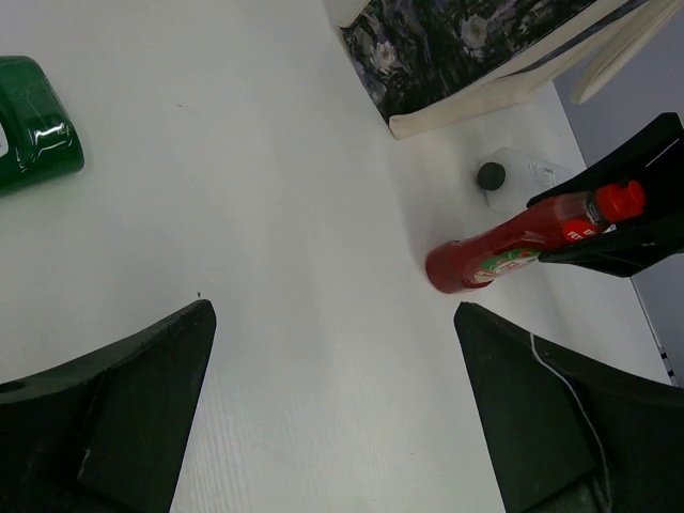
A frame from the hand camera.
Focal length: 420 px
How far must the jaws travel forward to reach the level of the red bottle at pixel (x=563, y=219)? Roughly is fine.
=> ~17 centimeters
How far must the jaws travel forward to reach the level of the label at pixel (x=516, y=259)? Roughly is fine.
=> ~17 centimeters
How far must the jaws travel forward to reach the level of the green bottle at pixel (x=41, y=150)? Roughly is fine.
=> ~14 centimeters
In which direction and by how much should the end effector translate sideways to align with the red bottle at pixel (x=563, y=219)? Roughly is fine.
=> Right: 19 centimeters
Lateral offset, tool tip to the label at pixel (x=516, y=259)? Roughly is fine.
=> Right: 16 centimeters
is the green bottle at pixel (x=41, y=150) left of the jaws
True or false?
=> True
